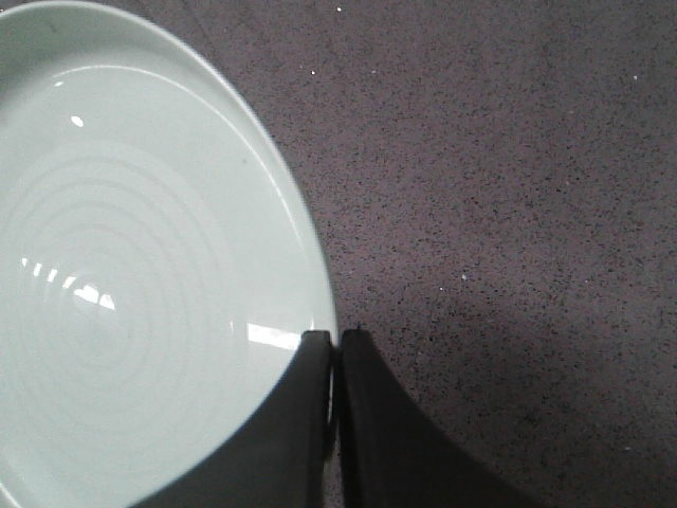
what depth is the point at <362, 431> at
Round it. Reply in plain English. The range from the camera to the point at <362, 431> is 8 cm.
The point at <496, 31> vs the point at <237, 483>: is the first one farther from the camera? Yes
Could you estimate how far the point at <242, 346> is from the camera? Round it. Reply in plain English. The point at <242, 346> sits 16 cm from the camera.
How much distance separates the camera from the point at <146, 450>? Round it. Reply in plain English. Judging by eye, the point at <146, 450> is 17 cm from the camera.
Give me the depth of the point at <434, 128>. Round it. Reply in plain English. The range from the camera to the point at <434, 128> is 49 cm.
